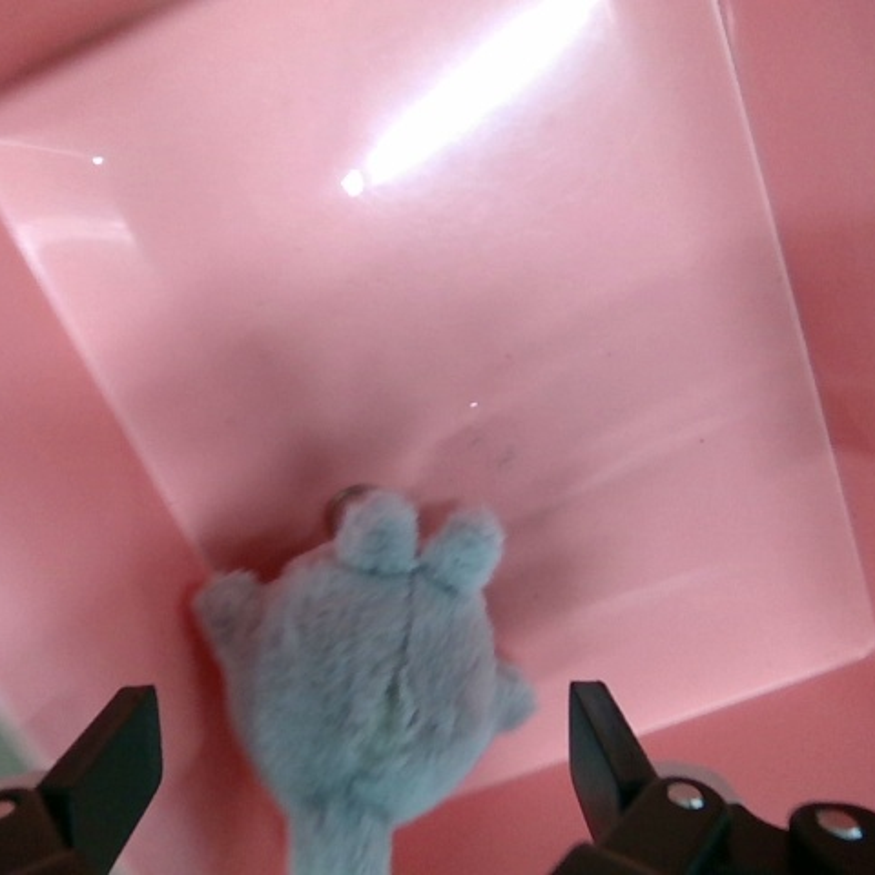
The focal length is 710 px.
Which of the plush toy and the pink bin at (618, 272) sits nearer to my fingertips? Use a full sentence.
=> The hand is nearer to either the plush toy or the pink bin, and that one is the plush toy.
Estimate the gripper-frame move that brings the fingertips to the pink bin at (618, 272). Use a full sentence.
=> Using the gripper's own axes, the move from the fingertips to the pink bin at (618, 272) is 0.077 m to the right, 0.105 m up and 0.070 m forward.
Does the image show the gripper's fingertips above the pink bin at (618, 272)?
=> No.
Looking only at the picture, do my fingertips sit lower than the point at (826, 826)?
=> No.
